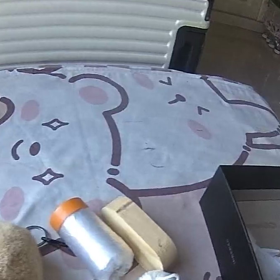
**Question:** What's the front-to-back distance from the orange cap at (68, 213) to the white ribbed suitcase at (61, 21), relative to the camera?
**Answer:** 8.1 inches

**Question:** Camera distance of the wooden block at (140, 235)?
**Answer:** 11.5 inches

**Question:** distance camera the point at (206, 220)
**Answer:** 14.5 inches

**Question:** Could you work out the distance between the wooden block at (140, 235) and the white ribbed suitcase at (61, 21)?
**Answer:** 15.4 inches

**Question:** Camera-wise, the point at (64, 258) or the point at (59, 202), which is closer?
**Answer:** the point at (64, 258)

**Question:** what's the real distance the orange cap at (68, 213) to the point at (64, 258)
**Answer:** 2.0 inches

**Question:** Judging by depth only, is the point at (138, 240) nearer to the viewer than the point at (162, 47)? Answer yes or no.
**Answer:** yes

